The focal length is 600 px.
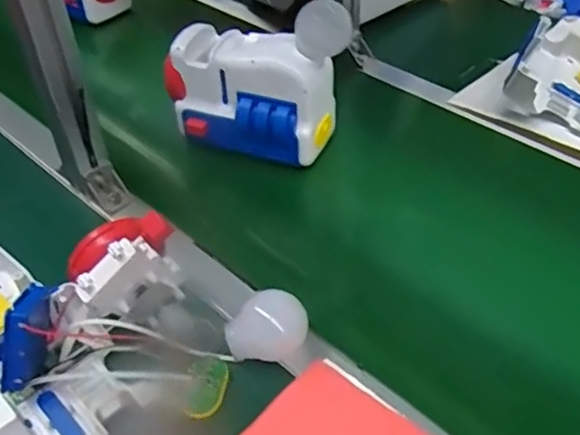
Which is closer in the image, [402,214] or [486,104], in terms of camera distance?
[486,104]

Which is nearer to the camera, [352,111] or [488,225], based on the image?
[352,111]

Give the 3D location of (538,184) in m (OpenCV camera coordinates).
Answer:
(0.500, -0.066, 1.179)

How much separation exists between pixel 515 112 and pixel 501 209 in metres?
0.469

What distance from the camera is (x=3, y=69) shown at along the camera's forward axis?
1443 mm

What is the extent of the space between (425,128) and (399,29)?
0.684ft

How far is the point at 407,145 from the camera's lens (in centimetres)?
115.8

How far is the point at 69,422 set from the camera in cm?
49.5

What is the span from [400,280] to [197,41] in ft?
2.598

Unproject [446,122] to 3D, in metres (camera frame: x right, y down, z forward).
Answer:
(0.294, -0.178, 1.109)

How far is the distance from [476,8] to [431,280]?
1.923 feet

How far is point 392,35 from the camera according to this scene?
39.24 inches

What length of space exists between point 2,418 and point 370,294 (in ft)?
3.254

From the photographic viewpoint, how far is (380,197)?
1.228 metres

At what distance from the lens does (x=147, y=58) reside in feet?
3.352

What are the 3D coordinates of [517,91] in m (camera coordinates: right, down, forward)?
(0.293, -0.162, 0.751)

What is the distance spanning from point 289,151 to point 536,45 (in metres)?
0.384

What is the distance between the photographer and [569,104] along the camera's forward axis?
0.759 m

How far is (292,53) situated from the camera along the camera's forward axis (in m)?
0.661

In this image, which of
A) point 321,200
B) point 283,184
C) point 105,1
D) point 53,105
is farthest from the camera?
point 321,200

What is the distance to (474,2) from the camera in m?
1.040

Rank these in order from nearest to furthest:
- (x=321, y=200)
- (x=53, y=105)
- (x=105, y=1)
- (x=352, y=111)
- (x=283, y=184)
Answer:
(x=53, y=105)
(x=283, y=184)
(x=105, y=1)
(x=352, y=111)
(x=321, y=200)

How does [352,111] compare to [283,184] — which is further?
[352,111]
